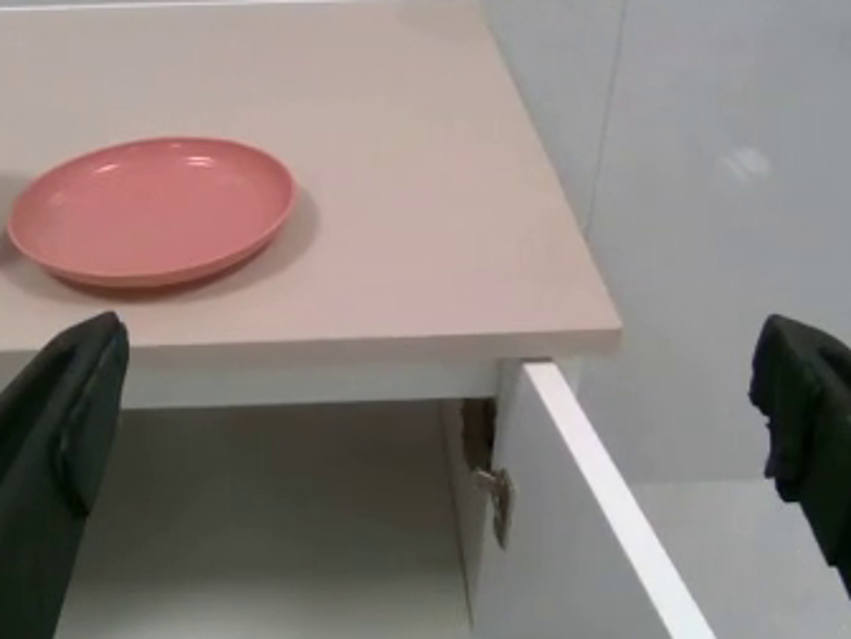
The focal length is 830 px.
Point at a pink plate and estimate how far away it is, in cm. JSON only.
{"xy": [158, 209], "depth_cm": 52.9}
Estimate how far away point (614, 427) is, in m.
1.35
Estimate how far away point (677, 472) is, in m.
1.43
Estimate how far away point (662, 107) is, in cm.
99.0
